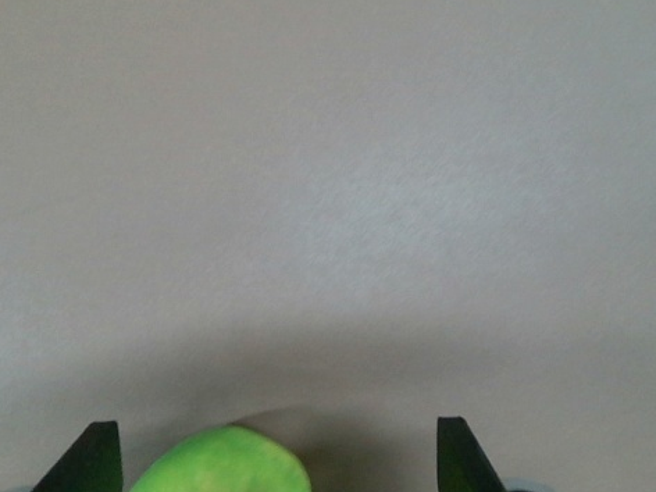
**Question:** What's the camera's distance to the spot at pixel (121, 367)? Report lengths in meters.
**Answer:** 0.24 m.

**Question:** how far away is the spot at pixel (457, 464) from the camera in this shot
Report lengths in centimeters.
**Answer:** 13 cm.

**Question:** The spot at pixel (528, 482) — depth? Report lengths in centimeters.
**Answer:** 24 cm.

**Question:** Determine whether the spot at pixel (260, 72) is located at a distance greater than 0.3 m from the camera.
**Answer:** No.

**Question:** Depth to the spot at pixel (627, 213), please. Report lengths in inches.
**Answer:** 10 in.

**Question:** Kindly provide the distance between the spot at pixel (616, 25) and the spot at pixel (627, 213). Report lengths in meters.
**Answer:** 0.09 m.

